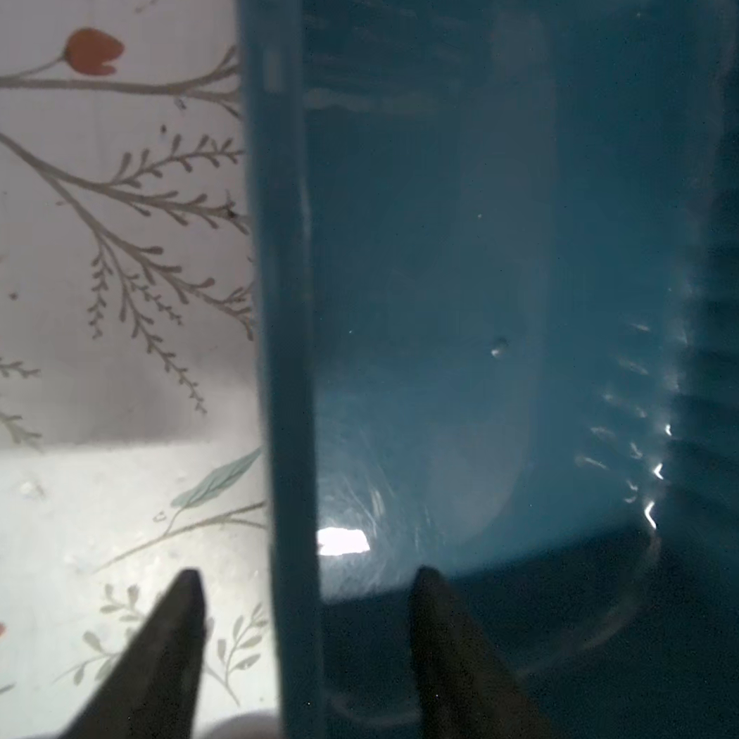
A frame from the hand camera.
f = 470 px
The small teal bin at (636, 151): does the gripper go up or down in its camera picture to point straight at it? Up
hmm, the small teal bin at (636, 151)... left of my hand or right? Right
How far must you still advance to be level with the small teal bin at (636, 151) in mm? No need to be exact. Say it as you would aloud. Eighty-two millimetres
